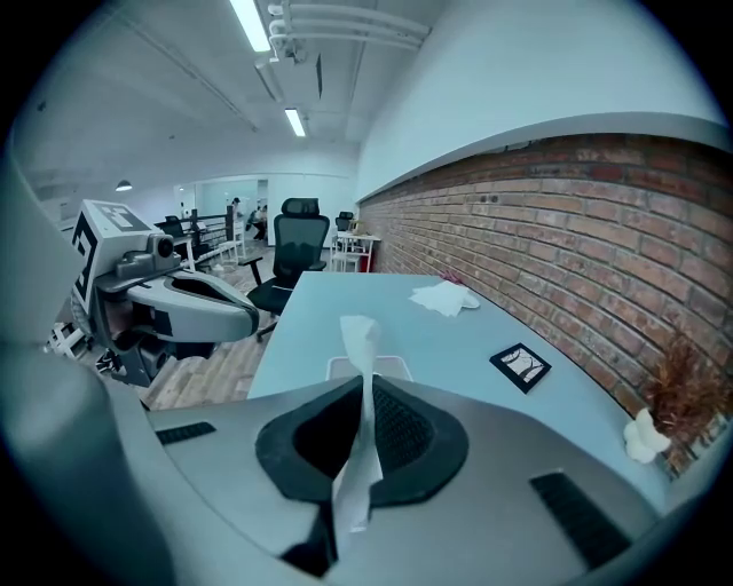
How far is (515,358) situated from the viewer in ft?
1.083

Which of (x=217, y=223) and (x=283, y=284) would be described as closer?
(x=283, y=284)

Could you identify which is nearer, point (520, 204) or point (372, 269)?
point (520, 204)

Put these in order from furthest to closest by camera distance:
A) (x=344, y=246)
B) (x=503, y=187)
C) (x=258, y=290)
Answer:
(x=344, y=246), (x=258, y=290), (x=503, y=187)

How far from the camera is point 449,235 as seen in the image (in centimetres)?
96.2

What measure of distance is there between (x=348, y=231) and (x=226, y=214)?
398.9cm

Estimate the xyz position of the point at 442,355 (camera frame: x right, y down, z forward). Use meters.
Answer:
(0.163, 0.143, 0.356)

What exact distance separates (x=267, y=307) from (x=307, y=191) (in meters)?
4.322

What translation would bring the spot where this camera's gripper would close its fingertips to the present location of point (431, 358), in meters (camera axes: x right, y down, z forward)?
(0.139, 0.092, 0.238)

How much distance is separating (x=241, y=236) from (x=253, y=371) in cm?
341.5

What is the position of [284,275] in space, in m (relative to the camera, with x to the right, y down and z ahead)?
(-0.763, -0.144, 1.465)

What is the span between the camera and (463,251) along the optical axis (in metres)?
0.853

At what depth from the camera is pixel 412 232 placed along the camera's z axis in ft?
4.755

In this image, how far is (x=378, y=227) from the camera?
253.5 centimetres

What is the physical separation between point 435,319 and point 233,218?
18.835ft

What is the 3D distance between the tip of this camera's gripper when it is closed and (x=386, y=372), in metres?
0.154

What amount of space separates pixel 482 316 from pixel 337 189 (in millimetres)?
4896

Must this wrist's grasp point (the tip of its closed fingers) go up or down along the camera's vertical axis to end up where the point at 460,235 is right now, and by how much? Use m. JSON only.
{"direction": "up", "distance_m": 0.363}

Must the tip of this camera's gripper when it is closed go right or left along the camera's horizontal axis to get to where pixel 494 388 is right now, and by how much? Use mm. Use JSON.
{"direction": "right", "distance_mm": 249}

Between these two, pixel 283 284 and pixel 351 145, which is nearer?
pixel 283 284

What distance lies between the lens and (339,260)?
276.0 centimetres

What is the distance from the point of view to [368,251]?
262.7 cm

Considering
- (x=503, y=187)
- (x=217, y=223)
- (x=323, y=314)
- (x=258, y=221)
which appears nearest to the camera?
(x=323, y=314)

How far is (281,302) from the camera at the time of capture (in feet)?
3.660

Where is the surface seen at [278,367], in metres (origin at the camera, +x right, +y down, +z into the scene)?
(-0.166, 0.141, 0.281)

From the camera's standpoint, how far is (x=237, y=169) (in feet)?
11.407

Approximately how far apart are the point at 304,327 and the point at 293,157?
5249 millimetres
